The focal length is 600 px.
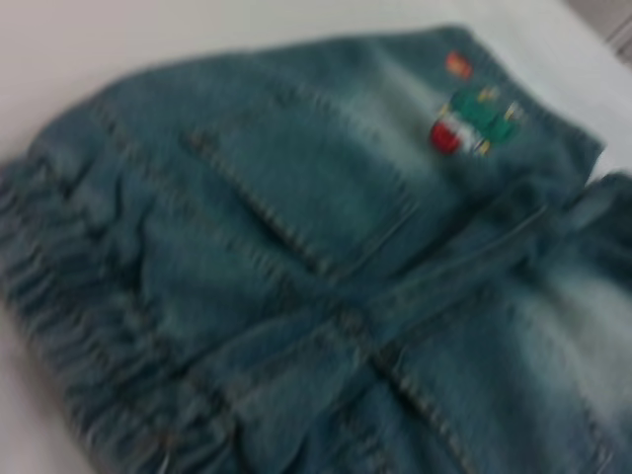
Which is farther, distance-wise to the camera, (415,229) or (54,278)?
(415,229)

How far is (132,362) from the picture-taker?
0.268 m

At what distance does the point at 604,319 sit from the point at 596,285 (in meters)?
0.031

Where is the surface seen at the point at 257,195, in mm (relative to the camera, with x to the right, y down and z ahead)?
(-33, -27, 370)

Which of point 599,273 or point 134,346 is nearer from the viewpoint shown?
point 134,346

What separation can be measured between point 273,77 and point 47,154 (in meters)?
0.186

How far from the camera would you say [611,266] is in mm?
490

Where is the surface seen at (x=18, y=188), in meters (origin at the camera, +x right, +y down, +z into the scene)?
(-0.136, -0.024, 0.283)

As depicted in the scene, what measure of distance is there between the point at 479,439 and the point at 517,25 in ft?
1.853

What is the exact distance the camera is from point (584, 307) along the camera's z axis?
44.0cm

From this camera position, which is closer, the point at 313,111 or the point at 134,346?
the point at 134,346

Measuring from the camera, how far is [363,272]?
1.229 ft

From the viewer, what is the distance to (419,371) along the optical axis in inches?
13.33

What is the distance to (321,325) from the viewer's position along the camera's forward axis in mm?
313

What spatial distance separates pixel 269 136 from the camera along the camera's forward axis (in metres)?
0.401

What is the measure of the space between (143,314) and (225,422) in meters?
0.063

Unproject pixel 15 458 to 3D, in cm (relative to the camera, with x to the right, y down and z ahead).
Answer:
(-12.1, 9.0, 24.8)

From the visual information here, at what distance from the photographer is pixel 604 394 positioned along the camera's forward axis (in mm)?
403

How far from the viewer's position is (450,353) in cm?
35.9

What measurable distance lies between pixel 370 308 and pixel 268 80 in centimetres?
19.4

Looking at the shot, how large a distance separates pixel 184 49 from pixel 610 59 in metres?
0.663
